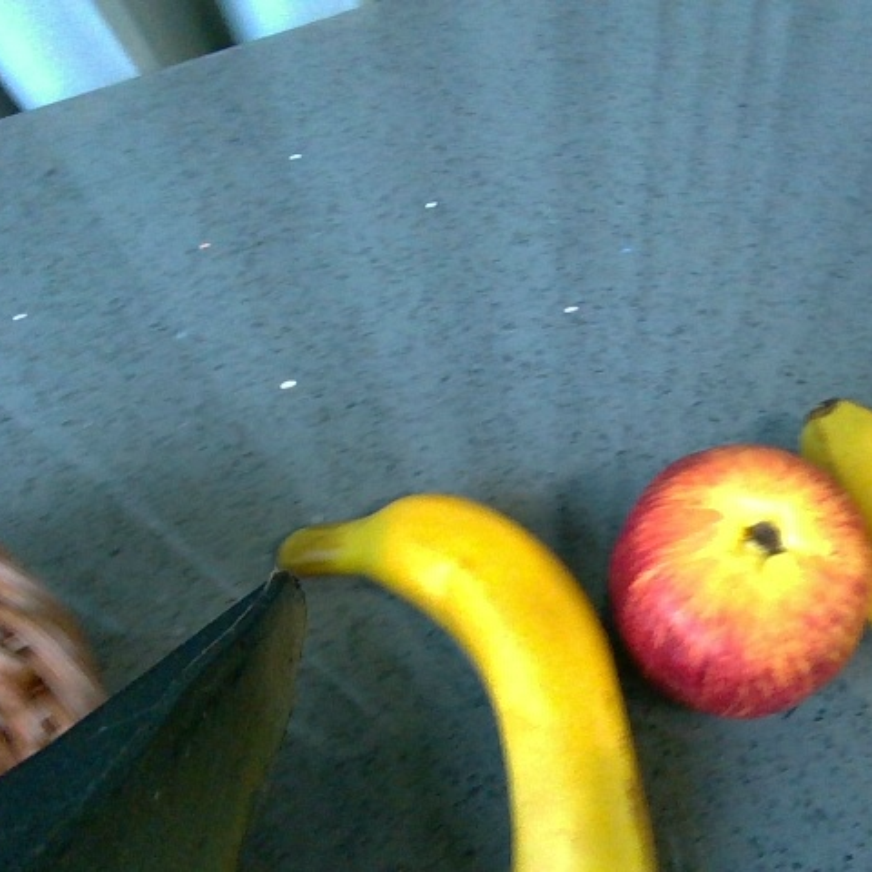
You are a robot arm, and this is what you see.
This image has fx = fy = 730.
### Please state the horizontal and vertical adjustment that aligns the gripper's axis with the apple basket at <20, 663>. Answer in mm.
Left 116 millimetres / down 47 millimetres.

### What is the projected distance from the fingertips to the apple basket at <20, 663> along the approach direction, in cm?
~3.2 centimetres.

